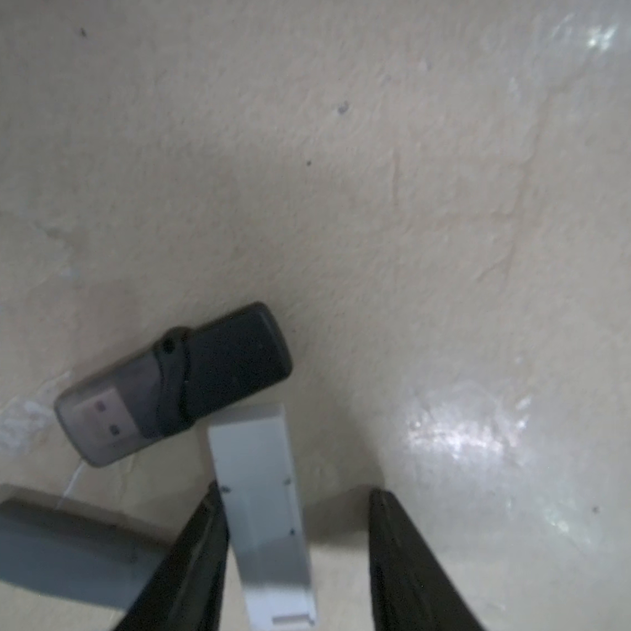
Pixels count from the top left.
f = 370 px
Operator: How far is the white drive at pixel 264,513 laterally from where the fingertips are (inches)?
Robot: 0.4 inches to the left
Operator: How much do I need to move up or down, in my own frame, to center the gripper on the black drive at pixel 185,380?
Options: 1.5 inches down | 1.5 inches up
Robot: 1.5 inches up
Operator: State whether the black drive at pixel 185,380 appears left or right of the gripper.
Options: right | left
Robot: left
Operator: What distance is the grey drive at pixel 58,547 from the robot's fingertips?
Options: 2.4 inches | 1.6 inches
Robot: 2.4 inches
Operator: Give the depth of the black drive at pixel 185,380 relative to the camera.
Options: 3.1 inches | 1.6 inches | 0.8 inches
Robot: 3.1 inches
